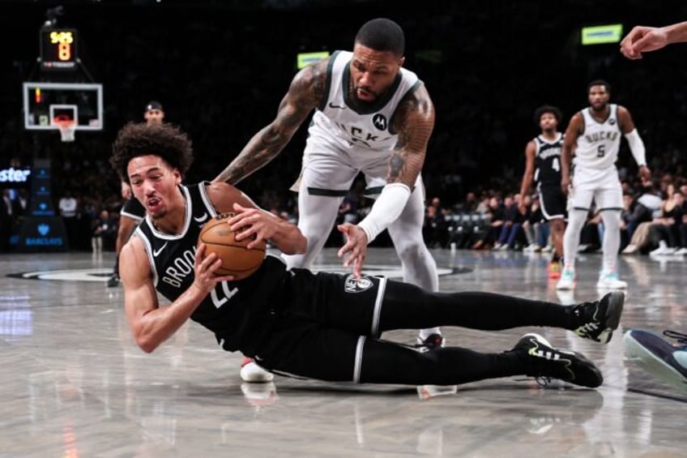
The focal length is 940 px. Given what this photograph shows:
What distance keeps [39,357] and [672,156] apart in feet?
54.9

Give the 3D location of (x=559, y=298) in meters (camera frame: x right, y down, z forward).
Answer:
(1.61, 0.52, 6.96)

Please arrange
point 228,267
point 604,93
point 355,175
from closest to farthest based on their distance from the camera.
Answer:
1. point 228,267
2. point 355,175
3. point 604,93

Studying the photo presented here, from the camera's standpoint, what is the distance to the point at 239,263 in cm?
312

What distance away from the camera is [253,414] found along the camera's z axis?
2996 mm

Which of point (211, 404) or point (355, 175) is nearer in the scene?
point (211, 404)

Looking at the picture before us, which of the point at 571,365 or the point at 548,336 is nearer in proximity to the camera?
the point at 571,365

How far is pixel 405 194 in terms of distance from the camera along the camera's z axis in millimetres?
3691

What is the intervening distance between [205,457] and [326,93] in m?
1.99

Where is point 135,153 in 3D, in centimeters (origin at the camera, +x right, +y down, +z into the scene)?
(-75, -27, 337)

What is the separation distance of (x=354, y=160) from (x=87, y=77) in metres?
15.5

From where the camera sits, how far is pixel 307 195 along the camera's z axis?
172 inches

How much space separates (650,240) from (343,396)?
12.9 metres

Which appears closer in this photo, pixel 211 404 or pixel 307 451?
pixel 307 451

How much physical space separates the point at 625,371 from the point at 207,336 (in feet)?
7.50

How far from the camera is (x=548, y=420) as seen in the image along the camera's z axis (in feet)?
9.41

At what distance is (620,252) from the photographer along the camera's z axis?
15.3 meters

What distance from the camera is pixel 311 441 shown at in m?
2.61

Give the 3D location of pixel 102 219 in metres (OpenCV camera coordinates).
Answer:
(-5.21, -0.21, 20.20)

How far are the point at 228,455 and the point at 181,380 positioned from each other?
4.09ft

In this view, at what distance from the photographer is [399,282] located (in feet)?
11.4

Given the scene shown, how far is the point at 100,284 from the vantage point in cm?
891

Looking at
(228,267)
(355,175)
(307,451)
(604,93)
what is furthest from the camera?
(604,93)
